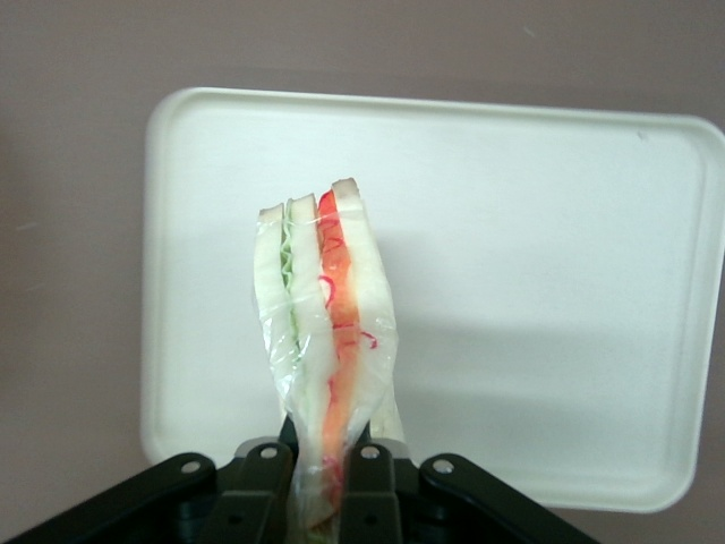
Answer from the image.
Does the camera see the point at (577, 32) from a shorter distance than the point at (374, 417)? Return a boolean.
False

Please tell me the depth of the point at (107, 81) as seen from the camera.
29.6 cm

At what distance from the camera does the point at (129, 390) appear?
31.1 cm

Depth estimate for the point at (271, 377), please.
30.4 cm

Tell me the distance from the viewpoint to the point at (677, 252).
29.2 cm

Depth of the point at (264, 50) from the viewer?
29.2 cm

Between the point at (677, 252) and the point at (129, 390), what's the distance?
39.0 cm

